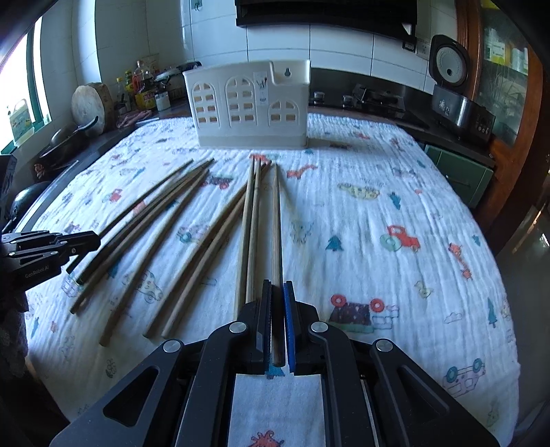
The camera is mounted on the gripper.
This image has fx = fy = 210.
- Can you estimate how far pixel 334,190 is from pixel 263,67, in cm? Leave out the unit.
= 19.2
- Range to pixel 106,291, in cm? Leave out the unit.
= 14.6
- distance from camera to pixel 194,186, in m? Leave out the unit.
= 0.240
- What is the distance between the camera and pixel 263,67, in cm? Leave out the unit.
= 21.9
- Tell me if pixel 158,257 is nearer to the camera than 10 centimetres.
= no
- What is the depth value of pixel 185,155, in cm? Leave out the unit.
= 31.9
